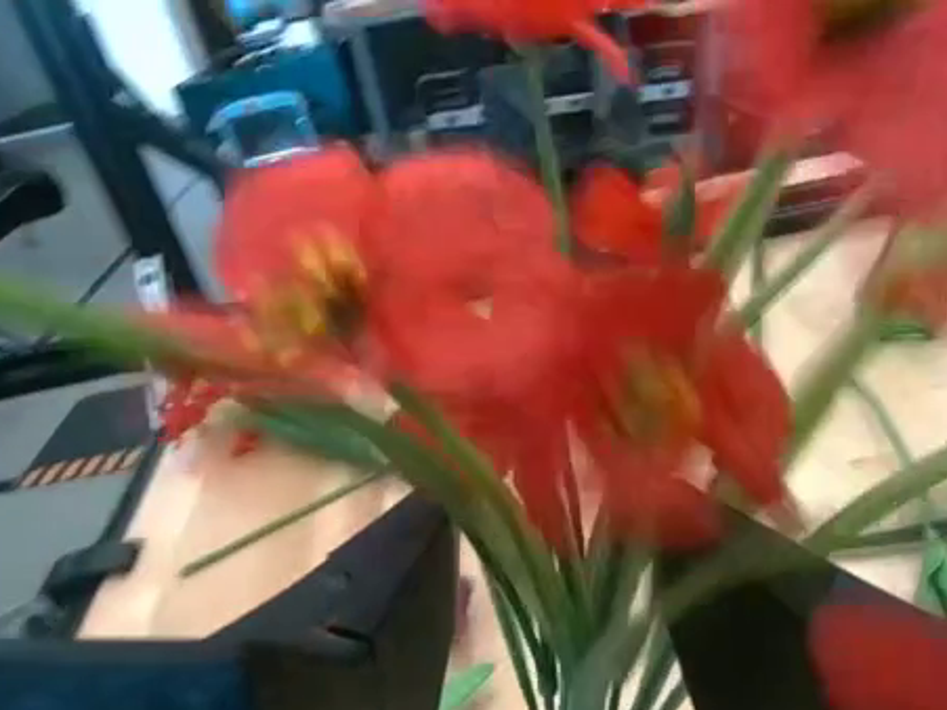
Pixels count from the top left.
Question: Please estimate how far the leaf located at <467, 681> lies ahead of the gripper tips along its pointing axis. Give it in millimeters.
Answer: Around 155 mm

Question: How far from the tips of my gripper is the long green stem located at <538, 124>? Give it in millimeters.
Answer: Around 355 mm

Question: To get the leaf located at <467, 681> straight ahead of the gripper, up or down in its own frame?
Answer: Down

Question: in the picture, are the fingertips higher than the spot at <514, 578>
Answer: Yes

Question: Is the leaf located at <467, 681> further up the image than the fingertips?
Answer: No

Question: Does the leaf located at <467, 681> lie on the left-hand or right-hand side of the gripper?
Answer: Left

